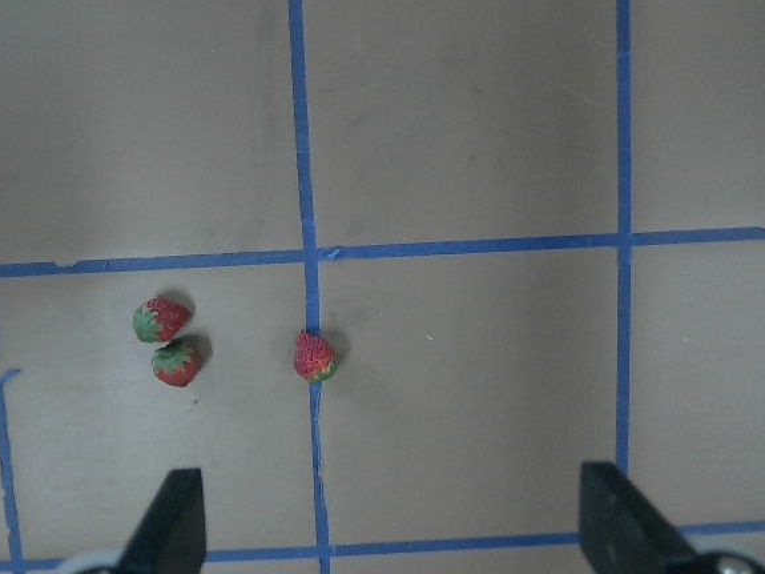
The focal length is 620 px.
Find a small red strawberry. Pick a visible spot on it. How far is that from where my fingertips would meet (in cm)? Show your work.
Where the fingertips would meet: at (388, 479), depth ~ 16.0 cm
Small red strawberry: at (314, 353), depth ~ 44.8 cm
Ahead = object depth - fingertip depth = 44.8 - 16.0 = 28.8 cm
Right of the fingertips ~ -3.1 cm
Down from the fingertips ~ 1.3 cm
Straight-line distance = sqrt(ahead**2 + right**2 + down**2) = sqrt(28.8**2 + (-3.1)**2 + 1.3**2) = 29.0 cm
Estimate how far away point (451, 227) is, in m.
0.463
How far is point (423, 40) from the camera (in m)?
0.447
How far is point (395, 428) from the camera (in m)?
0.481
